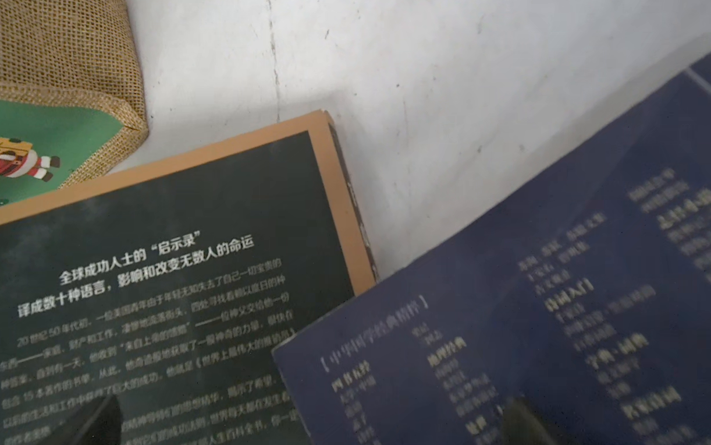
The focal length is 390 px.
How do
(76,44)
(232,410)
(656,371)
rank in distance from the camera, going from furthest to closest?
(76,44) > (232,410) > (656,371)

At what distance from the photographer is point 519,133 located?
0.115 meters

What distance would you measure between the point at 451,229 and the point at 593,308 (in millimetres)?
41

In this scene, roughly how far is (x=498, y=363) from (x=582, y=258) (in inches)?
1.15

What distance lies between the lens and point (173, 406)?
0.408ft

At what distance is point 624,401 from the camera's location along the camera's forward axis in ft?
0.295

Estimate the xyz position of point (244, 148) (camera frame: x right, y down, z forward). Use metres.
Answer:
(-0.040, -0.024, 0.133)

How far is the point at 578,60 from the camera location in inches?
4.30

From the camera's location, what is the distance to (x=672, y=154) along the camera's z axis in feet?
0.298

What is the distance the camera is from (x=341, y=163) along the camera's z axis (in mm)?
130

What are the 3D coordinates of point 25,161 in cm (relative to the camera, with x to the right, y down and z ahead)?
(-20.0, -3.5, 21.2)

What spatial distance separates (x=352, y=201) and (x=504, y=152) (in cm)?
4.6

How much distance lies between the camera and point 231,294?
12.7cm

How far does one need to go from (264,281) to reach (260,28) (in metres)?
0.109

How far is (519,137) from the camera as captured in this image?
115 mm

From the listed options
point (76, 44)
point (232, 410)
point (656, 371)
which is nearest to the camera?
point (656, 371)

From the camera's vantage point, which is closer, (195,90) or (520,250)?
(520,250)

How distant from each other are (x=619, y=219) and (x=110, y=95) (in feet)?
0.710

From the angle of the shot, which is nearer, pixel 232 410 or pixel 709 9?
pixel 709 9

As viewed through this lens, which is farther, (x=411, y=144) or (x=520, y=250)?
(x=411, y=144)

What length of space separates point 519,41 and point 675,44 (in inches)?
1.34

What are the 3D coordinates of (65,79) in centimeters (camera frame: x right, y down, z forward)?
(-14.4, -6.6, 17.3)

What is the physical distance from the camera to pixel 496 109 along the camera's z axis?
0.390ft
